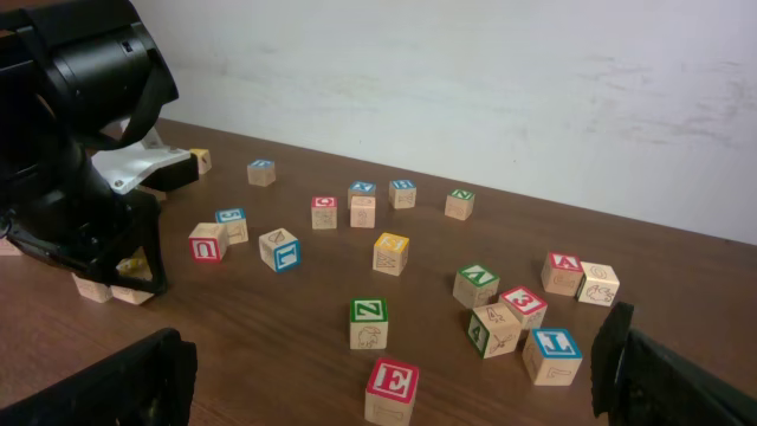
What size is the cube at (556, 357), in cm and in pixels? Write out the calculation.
Real span ≈ 4.2 cm
Edges: (523, 357), (581, 357)
Span in pixels = 581 - 523 = 58 px
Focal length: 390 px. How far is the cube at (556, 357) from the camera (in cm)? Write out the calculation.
Depth = focal length × real span / span in pixels = 390 × 4.2 / 58 = 28.2 cm
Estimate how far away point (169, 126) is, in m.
0.83
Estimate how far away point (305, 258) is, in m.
0.43
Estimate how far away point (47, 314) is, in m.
0.34
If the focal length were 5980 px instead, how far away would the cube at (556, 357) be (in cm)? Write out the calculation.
Depth = focal length × real span / span in pixels = 5980 × 4.2 / 58 = 433.0 cm
